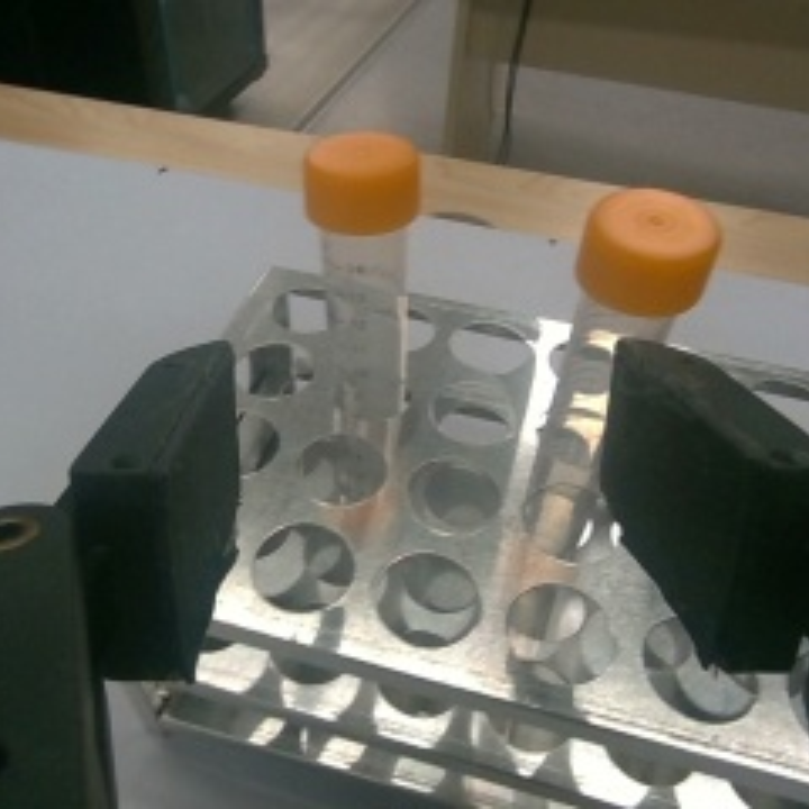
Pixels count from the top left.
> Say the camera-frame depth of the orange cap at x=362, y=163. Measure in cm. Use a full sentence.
The orange cap at x=362, y=163 is at a depth of 12.5 cm.
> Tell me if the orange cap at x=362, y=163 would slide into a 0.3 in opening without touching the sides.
no
